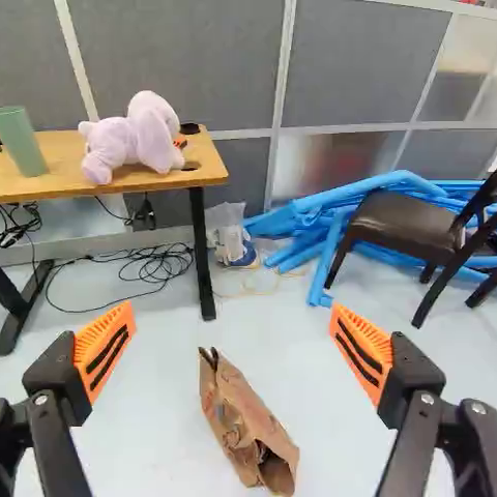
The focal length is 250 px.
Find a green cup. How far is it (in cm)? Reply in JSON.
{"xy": [19, 141], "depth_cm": 64.0}
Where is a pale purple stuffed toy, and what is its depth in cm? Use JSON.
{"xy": [133, 140], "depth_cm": 68.5}
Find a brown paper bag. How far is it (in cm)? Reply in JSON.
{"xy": [243, 425], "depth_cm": 61.1}
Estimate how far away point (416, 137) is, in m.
1.534
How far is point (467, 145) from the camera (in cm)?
165.3
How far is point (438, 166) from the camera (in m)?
1.709
